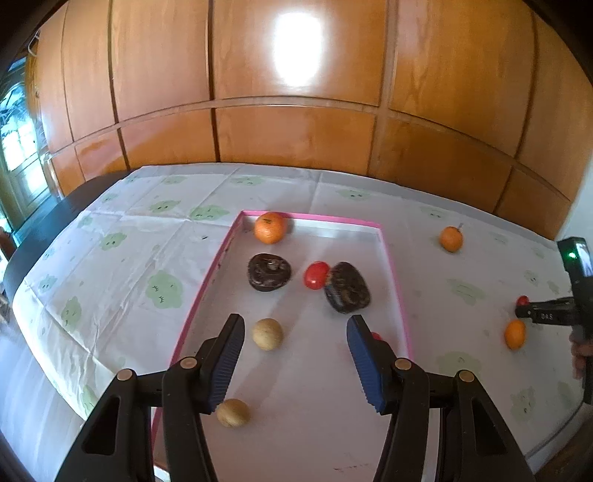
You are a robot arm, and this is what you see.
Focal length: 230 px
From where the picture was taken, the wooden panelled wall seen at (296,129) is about 0.445 m away.
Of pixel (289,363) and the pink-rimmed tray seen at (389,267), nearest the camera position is pixel (289,363).
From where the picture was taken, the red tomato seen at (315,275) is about 0.227 m away.
